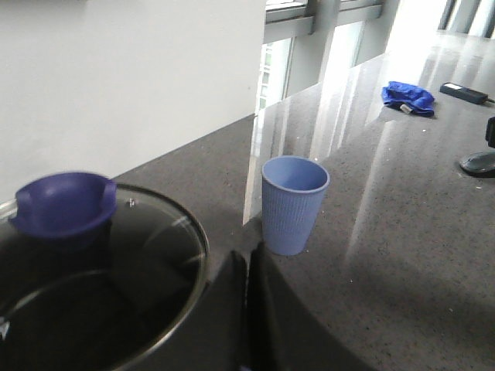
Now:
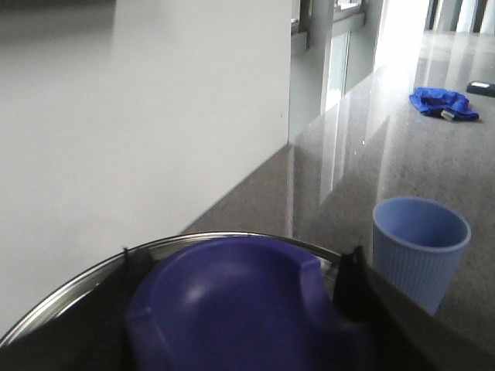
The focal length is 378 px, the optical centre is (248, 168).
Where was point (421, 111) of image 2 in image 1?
[385, 102]
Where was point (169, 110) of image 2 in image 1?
[131, 65]
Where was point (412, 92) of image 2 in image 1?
[387, 85]
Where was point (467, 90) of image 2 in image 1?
[440, 90]
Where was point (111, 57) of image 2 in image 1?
[81, 16]
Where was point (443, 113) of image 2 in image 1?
[402, 106]
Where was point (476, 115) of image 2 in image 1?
[432, 112]
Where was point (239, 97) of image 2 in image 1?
[202, 65]
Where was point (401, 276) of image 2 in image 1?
[274, 210]
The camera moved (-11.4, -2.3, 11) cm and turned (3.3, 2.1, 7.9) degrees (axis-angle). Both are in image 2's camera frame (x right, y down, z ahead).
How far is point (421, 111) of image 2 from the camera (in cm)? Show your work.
In image 1: (385, 102)
Lens distortion: small
With the camera's turn undone = (385, 102) rotated by (-3.3, -2.1, -7.9) degrees = (360, 108)
Parallax in x = 360 − 421 = -61 px
Pixels from centre = 360 − 248 = 112 px
Depth = (focal length × move right − pixels from centre × move ahead) / parallax = (378 × (-11.4) − 112 × 11) / (-61) = (-4309.2 − 1232) / (-61) = -5541.2 / (-61) = 90.8 cm
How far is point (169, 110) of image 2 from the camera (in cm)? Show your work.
In image 1: (131, 65)
Lens distortion: small
With the camera's turn undone = (131, 65) rotated by (-3.3, -2.1, -7.9) degrees = (106, 105)
Parallax in x = 106 − 169 = -63 px
Pixels from centre = 106 − 248 = -142 px
Depth = (focal length × move right − pixels from centre × move ahead) / parallax = (378 × (-11.4) − (-142) × 11) / (-63) = (-4309.2 − (-1562)) / (-63) = -2747.2 / (-63) = 43.6 cm
